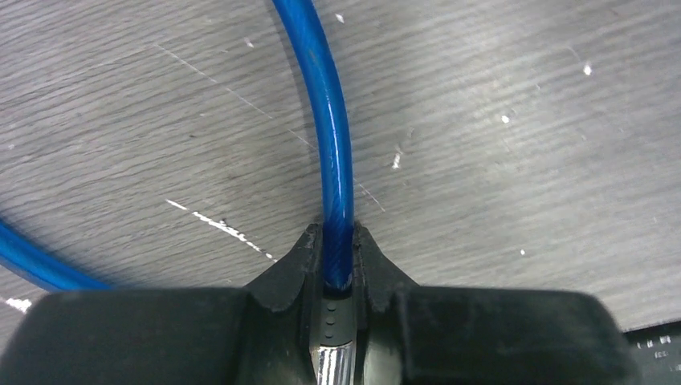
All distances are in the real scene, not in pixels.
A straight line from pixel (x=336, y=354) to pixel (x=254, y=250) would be 0.06 m long.
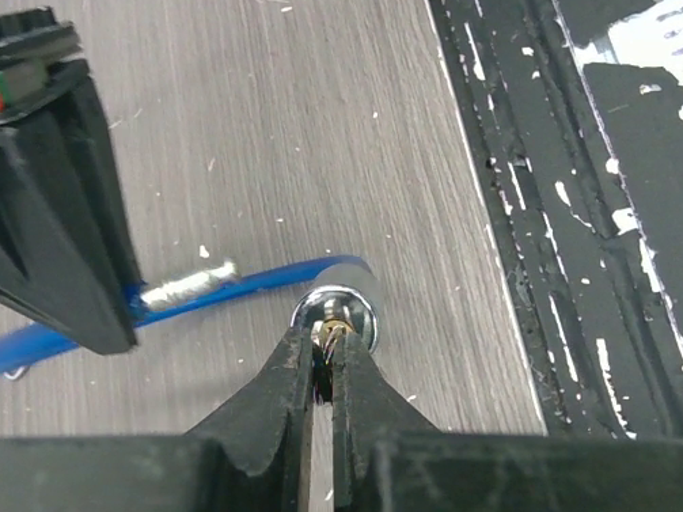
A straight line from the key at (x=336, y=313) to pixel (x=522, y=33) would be 0.26 m long.
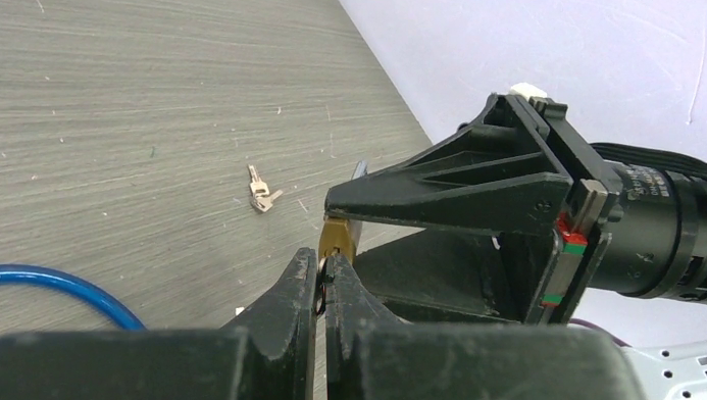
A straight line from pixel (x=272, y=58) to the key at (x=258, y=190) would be 0.24 m long.
